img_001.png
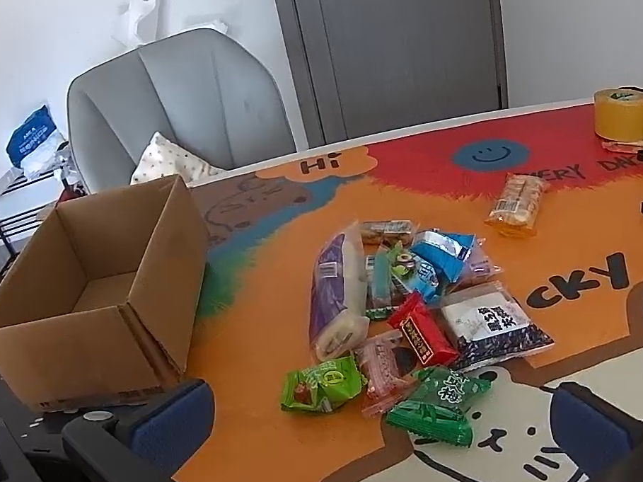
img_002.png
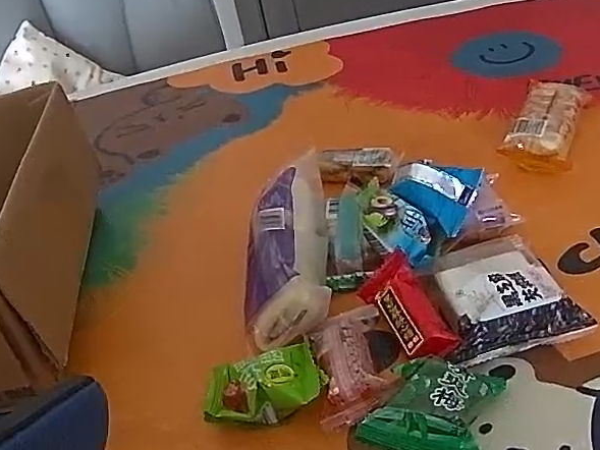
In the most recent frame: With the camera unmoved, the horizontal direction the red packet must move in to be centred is left.
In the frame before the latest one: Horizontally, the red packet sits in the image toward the right.
